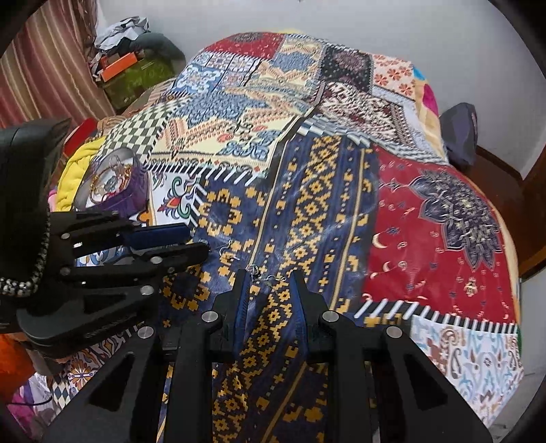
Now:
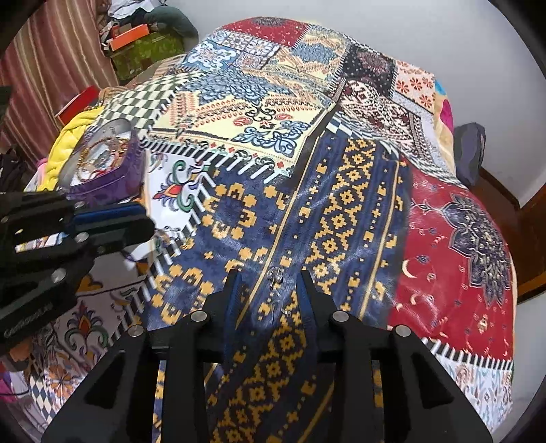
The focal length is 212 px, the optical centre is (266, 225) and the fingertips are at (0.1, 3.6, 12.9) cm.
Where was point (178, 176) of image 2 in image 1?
[177, 190]
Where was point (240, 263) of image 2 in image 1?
[232, 254]
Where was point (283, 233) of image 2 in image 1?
[265, 225]
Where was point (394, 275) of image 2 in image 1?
[365, 247]
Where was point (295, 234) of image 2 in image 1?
[275, 225]
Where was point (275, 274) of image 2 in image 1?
[261, 260]
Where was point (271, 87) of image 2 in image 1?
[249, 103]
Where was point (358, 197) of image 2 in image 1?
[326, 186]
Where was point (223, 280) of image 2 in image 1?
[218, 269]
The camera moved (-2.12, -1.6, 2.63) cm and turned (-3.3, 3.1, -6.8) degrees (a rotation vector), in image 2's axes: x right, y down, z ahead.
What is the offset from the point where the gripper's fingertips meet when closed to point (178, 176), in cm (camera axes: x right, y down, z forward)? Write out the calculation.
Match in image 1: (177, 190)
Lens distortion: small
Without the rotation = (177, 190) rotated by (3.3, -3.1, 6.8) degrees = (168, 165)
Parallax in y = 165 - 176 = -11 px
Pixels from centre = 165 - 225 = -60 px
Depth = (focal length × move down - pixels from centre × move ahead) / parallax = (212 × (-1.6) - (-60) × 2.63) / (-11) = (-339.2 - (-157.8)) / (-11) = -181.4 / (-11) = 16.5 cm
Right of the camera ≈ -7.4 cm
Down from the camera ≈ -4.2 cm
From the fingertips = (right, down, depth) - fingertips = (-7.4, -4.2, 16.5) - (0.1, 3.6, 12.9) = (-7.5, -7.8, 3.6) cm
Between the fingers? no
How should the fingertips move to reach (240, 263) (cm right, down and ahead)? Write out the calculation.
Match in image 1: (232, 254)
Lens distortion: small
Without the rotation = (232, 254) rotated by (3.3, -3.1, 6.8) degrees = (218, 237)
Parallax in y = 237 - 263 = -26 px
Pixels from centre = 237 - 225 = 12 px
Depth = (focal length × move down - pixels from centre × move ahead) / parallax = (212 × (-1.6) - 12 × 2.63) / (-26) = (-339.2 - 31.56) / (-26) = -370.76 / (-26) = 14.3 cm
Right of the camera = (x - centre x) × depth / focal length = (240 - 266) × 14.3 / 212 = -1.8 cm
Down from the camera = (y - centre y) × depth / focal length = (263 - 225) × 14.3 / 212 = 2.6 cm
From the fingertips = (right, down, depth) - fingertips = (-1.8, 2.6, 14.3) - (0.1, 3.6, 12.9) = (-1.9, -1.0, 1.4) cm
Between the fingers? no
